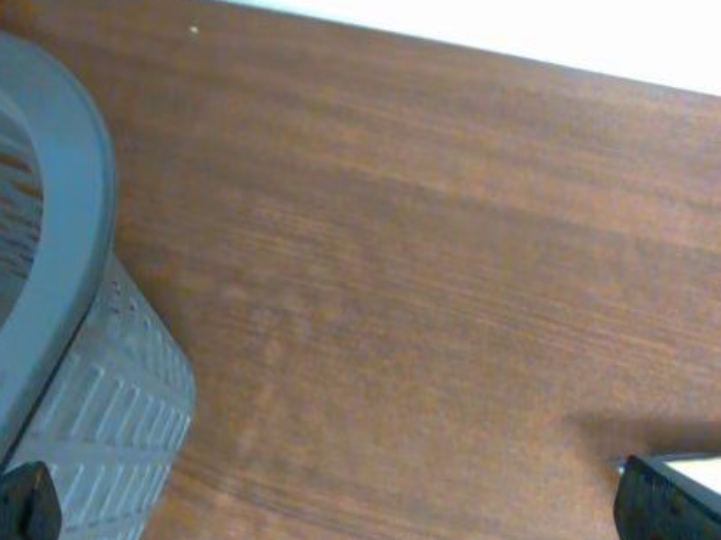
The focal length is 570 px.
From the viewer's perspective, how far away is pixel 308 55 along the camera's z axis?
53.0 centimetres

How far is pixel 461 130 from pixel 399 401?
238 mm

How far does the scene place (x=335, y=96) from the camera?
1.680 ft

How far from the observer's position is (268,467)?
39.4 centimetres

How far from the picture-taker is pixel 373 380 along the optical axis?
16.36 inches

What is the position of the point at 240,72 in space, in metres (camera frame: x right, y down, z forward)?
(-0.111, -0.181, 0.525)

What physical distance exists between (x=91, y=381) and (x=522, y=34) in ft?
1.504

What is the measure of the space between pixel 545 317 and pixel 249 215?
24.7cm

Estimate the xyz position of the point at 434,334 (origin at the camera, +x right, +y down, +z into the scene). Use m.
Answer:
(0.055, 0.049, 0.428)

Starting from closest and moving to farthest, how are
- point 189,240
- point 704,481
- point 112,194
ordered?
point 112,194
point 704,481
point 189,240

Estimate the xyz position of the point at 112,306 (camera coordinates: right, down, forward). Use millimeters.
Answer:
(-97, 14, 218)

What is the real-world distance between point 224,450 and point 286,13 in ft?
1.332

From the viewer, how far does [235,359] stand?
42.3 centimetres

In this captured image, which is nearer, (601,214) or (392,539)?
(392,539)

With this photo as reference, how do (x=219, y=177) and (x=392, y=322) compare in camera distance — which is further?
(x=219, y=177)

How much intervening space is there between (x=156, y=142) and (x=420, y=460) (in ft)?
1.140

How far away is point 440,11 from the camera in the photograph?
0.510 metres

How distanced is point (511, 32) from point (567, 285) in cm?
23.4

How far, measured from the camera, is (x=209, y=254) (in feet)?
1.498

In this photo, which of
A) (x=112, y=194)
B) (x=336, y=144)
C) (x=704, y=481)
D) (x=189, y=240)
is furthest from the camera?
(x=336, y=144)

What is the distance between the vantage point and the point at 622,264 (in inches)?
17.55

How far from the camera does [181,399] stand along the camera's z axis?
1.157ft

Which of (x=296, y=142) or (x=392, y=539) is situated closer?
(x=392, y=539)
